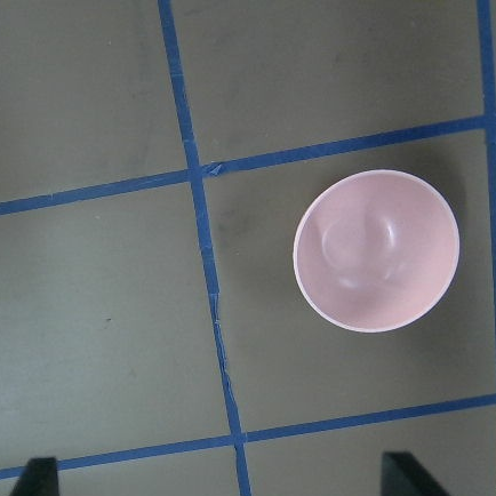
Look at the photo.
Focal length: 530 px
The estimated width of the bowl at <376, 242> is 4.7 in.
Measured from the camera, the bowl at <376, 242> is 16.9 in away.
